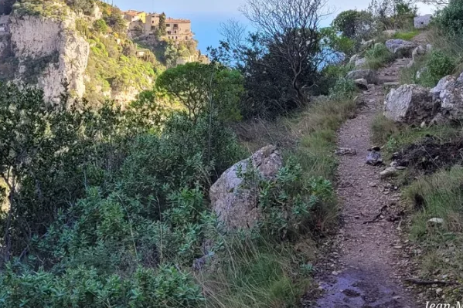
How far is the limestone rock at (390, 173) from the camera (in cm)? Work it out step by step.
Opposite edges: (378, 174), (405, 168)
Actual size ≈ 32.1 cm
Size in pixels = √((405 − 378)² + (174 − 168)²) = 28 px
Focal length ≈ 480 px
Depth = focal length × actual size / size in pixels = 480 × 32.1 / 28 = 550.3 cm
